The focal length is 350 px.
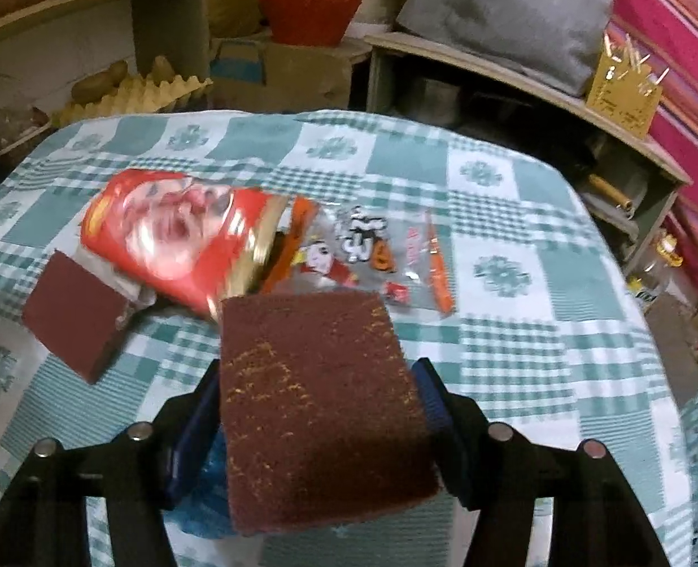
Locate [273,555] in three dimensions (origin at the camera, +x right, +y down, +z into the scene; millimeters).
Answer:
(-29, 116, 111)

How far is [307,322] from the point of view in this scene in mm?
122

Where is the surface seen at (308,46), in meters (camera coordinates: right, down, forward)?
(-0.078, -0.509, 0.617)

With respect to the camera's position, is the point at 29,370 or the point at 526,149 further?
the point at 526,149

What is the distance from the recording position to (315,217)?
202 millimetres

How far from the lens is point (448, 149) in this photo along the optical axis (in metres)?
0.362

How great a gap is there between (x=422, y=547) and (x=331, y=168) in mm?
303

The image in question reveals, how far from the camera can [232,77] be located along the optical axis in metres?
0.642

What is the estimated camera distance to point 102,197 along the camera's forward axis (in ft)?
0.485

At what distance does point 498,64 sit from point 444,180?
1.743ft

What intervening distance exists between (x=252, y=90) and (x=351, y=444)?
0.753m

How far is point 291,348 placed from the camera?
0.367 feet

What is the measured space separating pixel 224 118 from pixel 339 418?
0.361 meters

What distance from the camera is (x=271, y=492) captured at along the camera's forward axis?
78 mm

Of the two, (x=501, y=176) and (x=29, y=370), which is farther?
(x=501, y=176)

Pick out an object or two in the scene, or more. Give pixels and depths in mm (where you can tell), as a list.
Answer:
- clear printed candy wrapper (374, 251)
- red snack wrapper (182, 245): 149 mm

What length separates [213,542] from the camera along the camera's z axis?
0.110m

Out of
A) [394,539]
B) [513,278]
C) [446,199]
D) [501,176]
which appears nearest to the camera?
[394,539]
